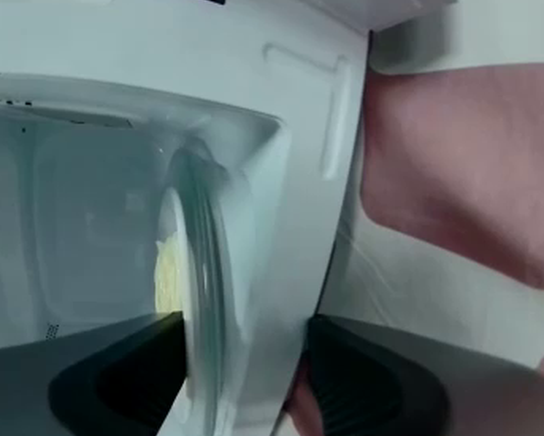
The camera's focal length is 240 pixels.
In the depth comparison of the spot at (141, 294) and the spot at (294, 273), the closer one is the spot at (294, 273).
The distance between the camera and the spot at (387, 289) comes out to 0.095 metres.
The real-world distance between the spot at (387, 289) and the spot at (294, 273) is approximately 0.042 metres.
